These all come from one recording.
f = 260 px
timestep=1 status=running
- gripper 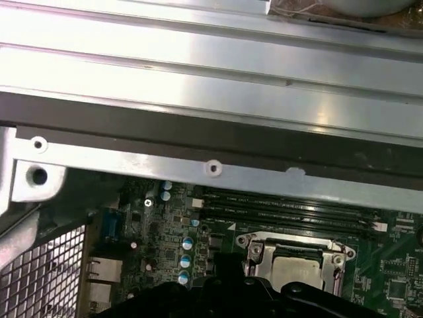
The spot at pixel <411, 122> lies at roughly 24.7 cm from the camera.
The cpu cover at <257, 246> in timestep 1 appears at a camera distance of 21.6 cm.
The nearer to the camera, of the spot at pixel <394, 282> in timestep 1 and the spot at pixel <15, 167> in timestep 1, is the spot at pixel <15, 167> in timestep 1.
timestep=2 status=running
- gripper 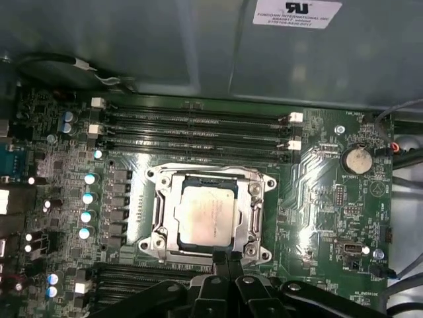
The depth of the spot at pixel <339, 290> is 20.0 cm.
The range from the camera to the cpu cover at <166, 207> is 19.9 cm.
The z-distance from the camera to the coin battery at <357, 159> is 20.0 cm.
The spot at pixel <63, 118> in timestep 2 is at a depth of 20.2 cm.
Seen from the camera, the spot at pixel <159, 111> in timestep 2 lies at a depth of 20.7 cm.
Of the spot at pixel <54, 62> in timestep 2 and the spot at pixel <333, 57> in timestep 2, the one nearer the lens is the spot at pixel <333, 57> in timestep 2.
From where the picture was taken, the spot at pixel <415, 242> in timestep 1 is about 22.2 cm away.
